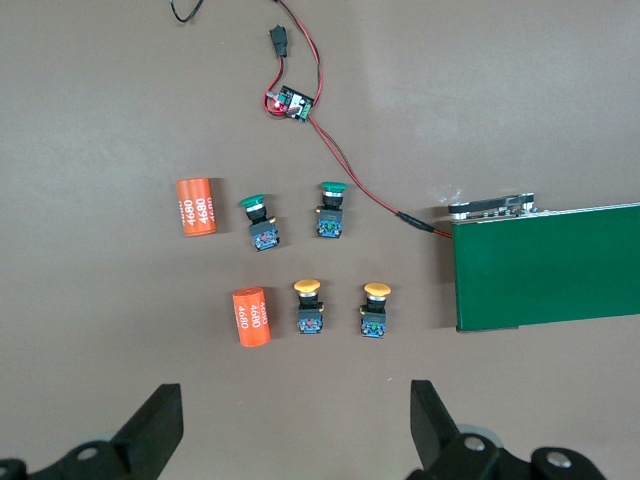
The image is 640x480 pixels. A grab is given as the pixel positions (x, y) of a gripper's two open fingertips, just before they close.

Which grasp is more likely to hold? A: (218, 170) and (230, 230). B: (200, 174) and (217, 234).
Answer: B

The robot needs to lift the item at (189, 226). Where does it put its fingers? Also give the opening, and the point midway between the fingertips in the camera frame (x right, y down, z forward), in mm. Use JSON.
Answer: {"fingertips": [[196, 174], [210, 235]], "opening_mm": 90, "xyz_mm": [-175, -57, 568]}

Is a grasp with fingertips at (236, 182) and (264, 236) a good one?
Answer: No

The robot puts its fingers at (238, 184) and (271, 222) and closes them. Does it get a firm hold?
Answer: No

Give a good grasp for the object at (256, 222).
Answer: [[245, 226], [282, 216]]

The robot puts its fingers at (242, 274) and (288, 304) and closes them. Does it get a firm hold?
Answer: No

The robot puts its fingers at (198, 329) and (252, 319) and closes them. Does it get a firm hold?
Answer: No

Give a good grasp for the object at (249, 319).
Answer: [[234, 316], [275, 311]]

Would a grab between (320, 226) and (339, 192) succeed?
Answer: No

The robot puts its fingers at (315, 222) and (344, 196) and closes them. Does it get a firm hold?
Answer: No

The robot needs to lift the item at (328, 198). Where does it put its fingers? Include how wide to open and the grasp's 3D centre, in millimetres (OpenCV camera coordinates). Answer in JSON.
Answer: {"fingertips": [[310, 207], [349, 211]], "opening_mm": 57, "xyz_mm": [10, -51, 569]}

